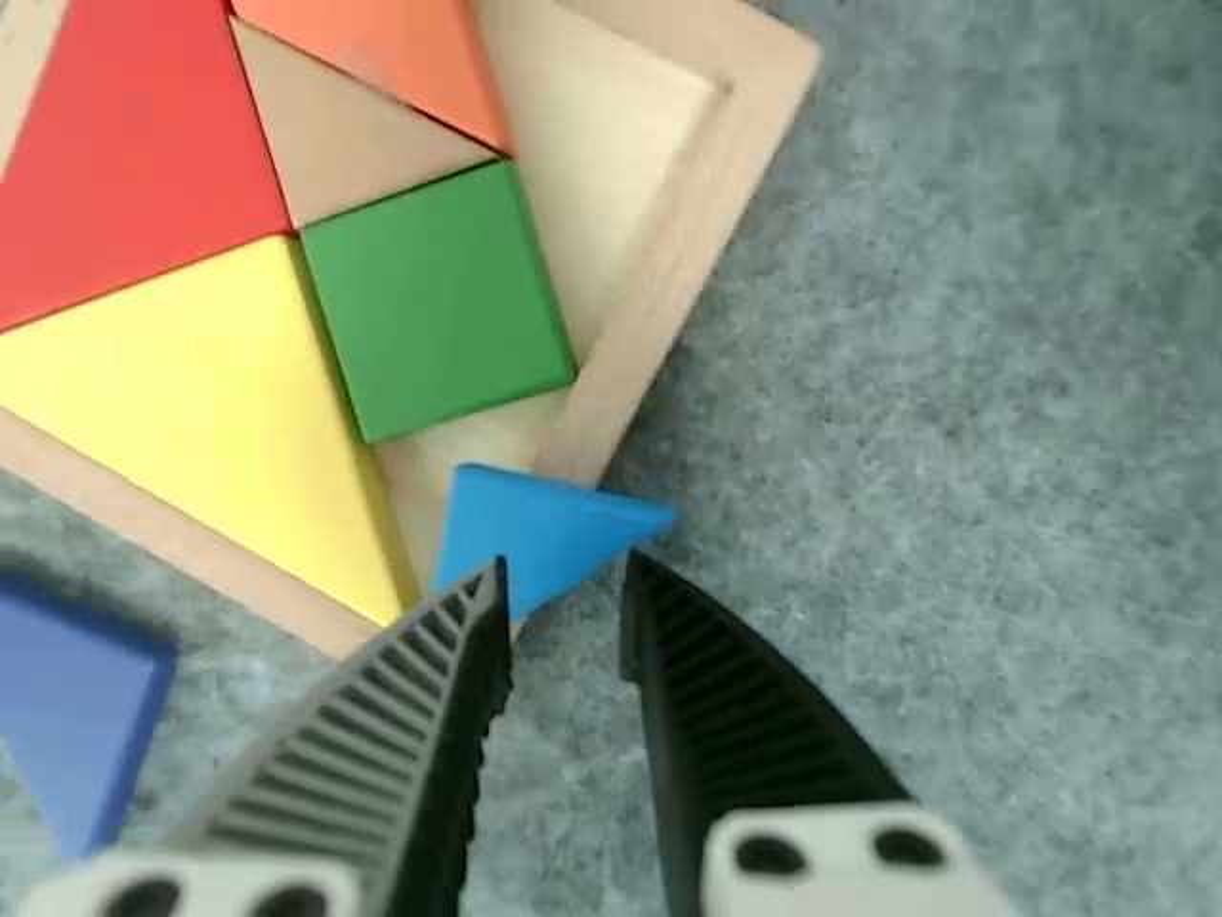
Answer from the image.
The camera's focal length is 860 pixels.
A grasp on the green square requires a jaw opening of about 4 cm.
From the lens, the light-blue triangle at (537, 526) is about 13 cm away.
The camera's distance to the tan triangle at (354, 144) comes out to 13 cm.
